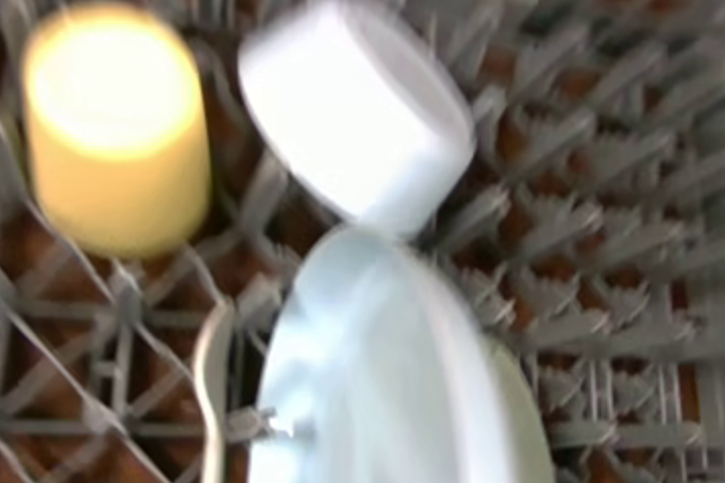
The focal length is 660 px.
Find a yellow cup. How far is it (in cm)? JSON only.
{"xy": [116, 124], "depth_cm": 22.7}
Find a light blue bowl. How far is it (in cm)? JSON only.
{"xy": [352, 419], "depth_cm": 26.0}
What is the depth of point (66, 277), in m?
0.304
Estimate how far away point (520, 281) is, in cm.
38.4
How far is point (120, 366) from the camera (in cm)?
30.4
